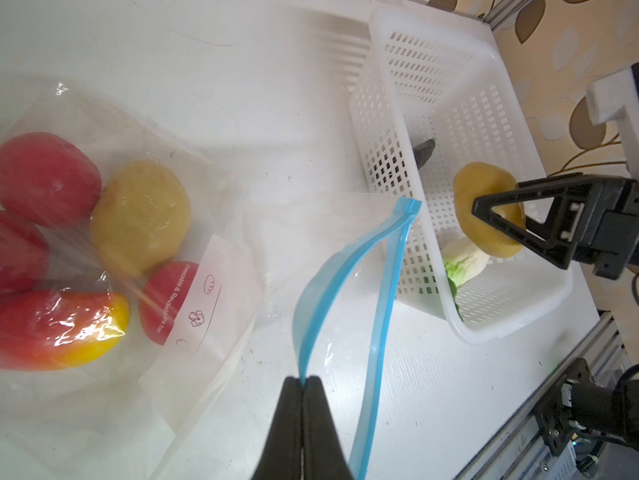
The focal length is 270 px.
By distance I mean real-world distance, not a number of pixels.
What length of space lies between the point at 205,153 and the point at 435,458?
1.409ft

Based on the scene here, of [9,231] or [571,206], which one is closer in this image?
[9,231]

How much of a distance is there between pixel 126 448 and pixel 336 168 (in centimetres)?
33.5

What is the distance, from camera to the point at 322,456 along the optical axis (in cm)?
6.3

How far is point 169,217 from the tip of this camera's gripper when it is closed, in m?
0.17

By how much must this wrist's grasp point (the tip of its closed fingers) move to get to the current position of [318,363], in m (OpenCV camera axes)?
(0.005, 0.073, 0.192)

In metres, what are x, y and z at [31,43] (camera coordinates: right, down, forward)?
(-0.256, -0.163, 0.220)

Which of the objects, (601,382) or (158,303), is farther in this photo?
(601,382)

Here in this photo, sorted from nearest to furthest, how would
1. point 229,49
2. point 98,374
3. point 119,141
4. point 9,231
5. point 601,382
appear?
point 9,231, point 98,374, point 119,141, point 229,49, point 601,382

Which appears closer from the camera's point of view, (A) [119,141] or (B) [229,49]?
(A) [119,141]

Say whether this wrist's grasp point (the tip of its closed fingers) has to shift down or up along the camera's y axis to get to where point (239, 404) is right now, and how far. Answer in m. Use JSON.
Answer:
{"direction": "down", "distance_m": 0.091}

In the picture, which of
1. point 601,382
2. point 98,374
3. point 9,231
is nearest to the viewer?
point 9,231

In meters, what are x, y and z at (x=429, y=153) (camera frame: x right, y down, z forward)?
(0.162, -0.119, 0.407)

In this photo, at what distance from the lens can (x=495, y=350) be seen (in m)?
0.43

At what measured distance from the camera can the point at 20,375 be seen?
6.94 inches

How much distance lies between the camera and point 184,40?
0.29 m

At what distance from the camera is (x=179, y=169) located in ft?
0.85

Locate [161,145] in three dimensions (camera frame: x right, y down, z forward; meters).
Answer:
(-0.158, -0.088, 0.255)

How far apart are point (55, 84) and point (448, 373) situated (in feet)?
1.74

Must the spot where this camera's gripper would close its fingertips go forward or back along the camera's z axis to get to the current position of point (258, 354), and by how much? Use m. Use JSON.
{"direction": "forward", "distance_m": 0.166}

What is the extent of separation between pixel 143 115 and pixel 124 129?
2.4cm

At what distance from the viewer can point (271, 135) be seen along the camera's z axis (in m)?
0.32

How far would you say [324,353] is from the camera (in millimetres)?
292

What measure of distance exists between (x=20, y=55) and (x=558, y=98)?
956 millimetres

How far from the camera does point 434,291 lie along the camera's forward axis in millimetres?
271

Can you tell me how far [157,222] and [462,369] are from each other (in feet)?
1.37

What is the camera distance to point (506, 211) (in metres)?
0.26
